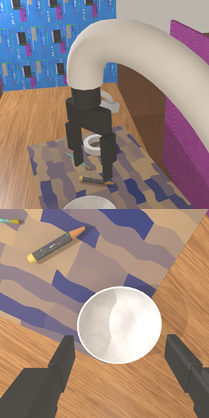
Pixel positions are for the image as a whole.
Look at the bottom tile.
Question: Which is closest to the camera between the marker at (55,245) and the bowl at (119,325)?
Answer: Should be the marker.

Question: Give the depth of point (132,224) relative to the camera. Report lengths in inches.
Answer: I'd estimate 10.0 inches.

Question: At what distance from the camera does point (3,234) appear (inches)?
Answer: 10.3 inches from the camera.

Question: Quick one: depth of point (58,268) (inches)?
Answer: Close to 11.0 inches.

